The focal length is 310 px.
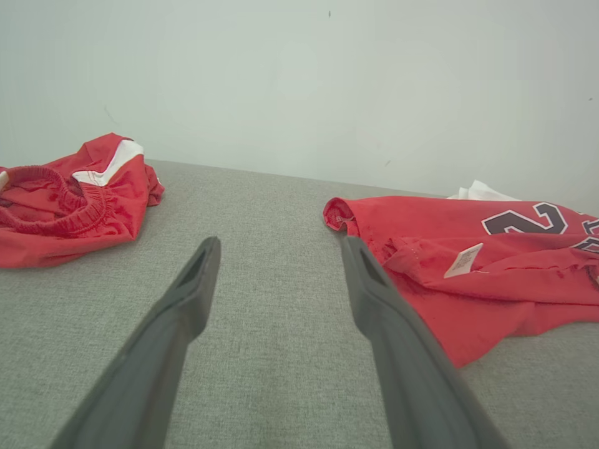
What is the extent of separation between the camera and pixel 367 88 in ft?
1.981

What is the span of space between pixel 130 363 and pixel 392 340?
0.059 metres

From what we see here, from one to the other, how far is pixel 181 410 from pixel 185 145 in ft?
1.855

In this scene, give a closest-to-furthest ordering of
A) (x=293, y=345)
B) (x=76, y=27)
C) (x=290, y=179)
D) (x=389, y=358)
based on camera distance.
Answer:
(x=389, y=358), (x=293, y=345), (x=290, y=179), (x=76, y=27)

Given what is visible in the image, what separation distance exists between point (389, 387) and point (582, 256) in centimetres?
36.5

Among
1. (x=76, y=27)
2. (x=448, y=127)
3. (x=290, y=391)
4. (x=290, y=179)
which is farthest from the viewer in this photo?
(x=448, y=127)

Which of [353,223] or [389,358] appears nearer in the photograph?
[389,358]

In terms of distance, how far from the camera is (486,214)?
0.341 metres

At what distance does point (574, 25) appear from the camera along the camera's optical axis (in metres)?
0.576

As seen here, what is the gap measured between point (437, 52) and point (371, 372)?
60.5cm

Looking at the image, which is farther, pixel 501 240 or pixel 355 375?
pixel 501 240

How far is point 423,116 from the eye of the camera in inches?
25.09

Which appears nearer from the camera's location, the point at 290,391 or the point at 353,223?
the point at 290,391

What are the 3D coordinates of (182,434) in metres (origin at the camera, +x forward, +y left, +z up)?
(0.157, 0.065, -0.118)

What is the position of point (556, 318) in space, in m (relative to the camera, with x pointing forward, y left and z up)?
(0.267, -0.225, -0.082)

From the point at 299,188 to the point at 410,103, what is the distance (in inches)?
13.66

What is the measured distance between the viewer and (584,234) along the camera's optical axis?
1.058 feet

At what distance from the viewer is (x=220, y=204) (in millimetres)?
353

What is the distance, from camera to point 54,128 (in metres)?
0.586

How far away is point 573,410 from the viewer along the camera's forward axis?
0.690 ft

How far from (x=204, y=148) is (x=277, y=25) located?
0.878 ft

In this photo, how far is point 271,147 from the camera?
0.642 meters

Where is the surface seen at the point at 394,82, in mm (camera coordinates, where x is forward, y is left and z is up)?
(603, -182, 275)
